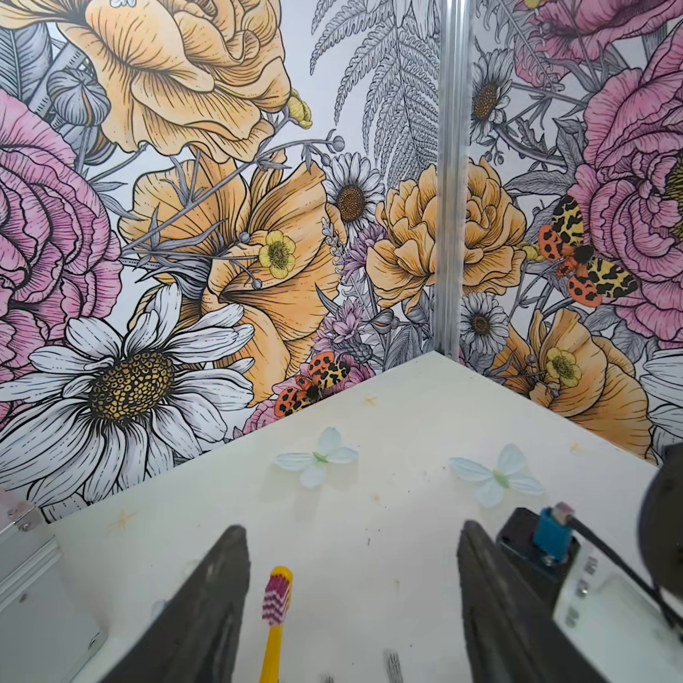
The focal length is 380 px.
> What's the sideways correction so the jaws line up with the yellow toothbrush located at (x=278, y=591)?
Looks like 0.041 m left.
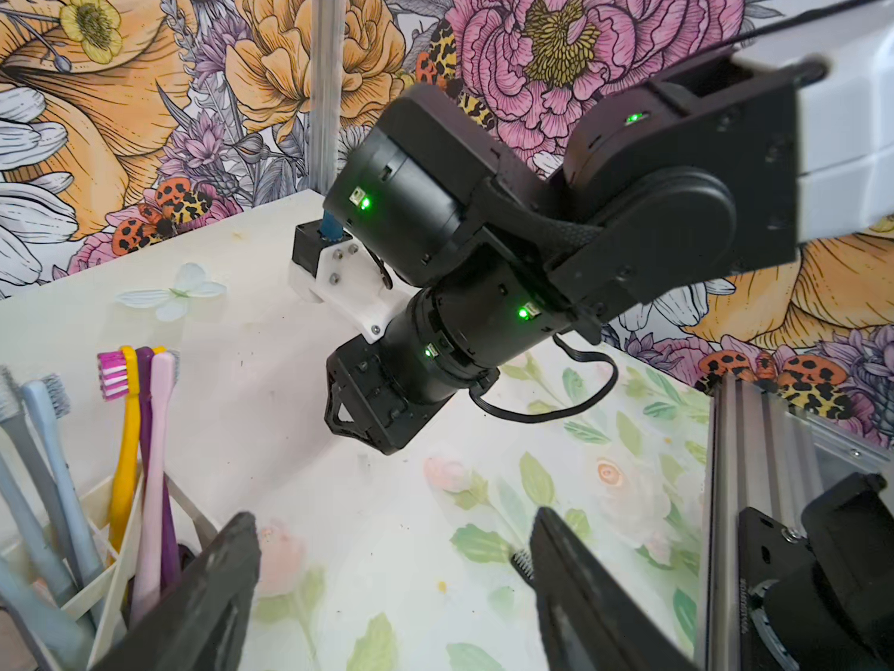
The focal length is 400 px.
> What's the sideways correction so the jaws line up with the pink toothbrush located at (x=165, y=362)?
Looks like 0.114 m left.
